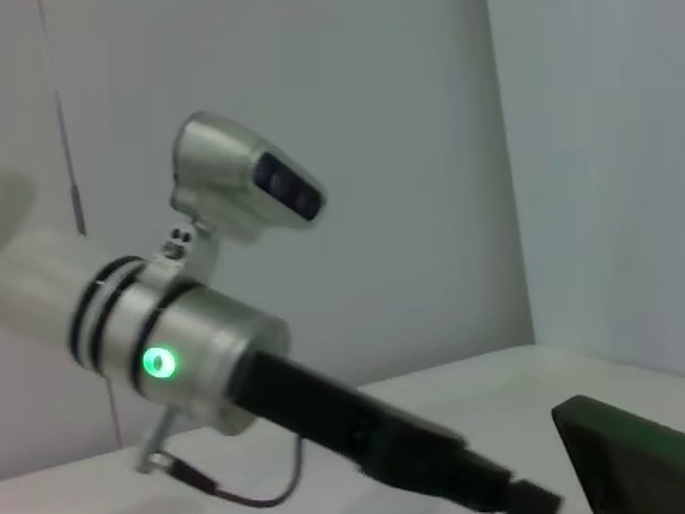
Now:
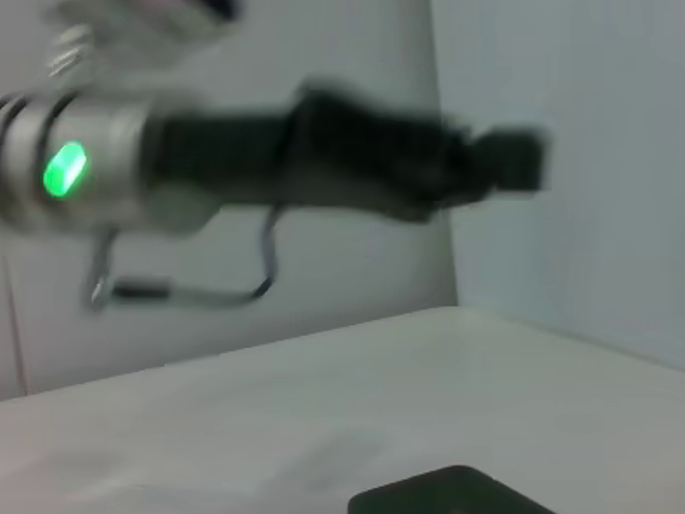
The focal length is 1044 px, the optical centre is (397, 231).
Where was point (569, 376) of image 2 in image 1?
[656, 404]
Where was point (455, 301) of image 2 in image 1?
[531, 338]
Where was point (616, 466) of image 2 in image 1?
out of view
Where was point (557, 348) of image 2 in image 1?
[641, 377]
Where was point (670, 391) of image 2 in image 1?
out of view
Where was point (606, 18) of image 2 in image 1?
[670, 46]
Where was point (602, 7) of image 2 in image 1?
[665, 36]
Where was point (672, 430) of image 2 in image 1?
out of view
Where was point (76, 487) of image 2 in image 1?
out of view
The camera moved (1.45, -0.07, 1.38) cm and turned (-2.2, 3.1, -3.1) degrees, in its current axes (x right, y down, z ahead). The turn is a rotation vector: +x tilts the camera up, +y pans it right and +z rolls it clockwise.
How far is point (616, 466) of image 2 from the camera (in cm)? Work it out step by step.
Same point in image 1: out of view, so can't triangulate
Depth by eye ≈ 56.5 cm
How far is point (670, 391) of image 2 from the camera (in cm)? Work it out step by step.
Same point in image 1: out of view, so can't triangulate
Depth by eye ≈ 68.2 cm
